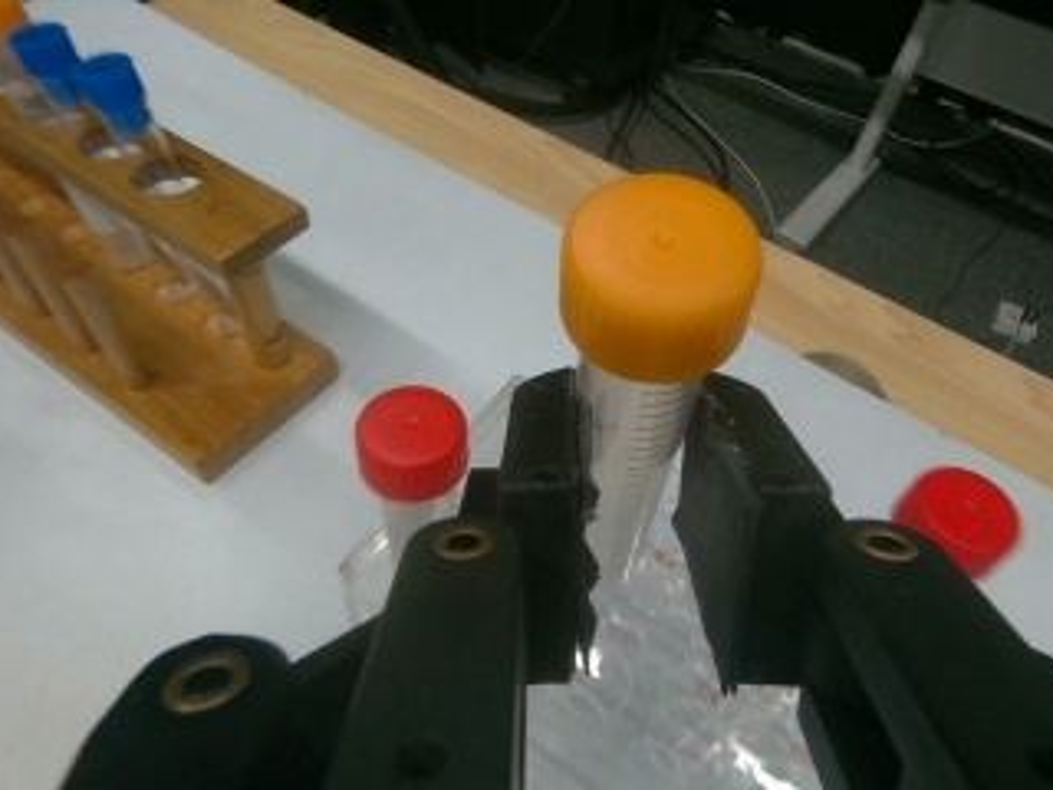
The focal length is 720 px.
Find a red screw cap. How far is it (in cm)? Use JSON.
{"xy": [409, 429], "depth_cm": 13.2}
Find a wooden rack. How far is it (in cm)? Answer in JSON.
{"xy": [195, 367], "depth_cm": 27.5}
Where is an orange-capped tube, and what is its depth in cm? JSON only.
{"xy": [663, 241], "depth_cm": 7.0}
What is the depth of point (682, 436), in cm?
9.5
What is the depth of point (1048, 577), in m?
0.276
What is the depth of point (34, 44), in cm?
21.4
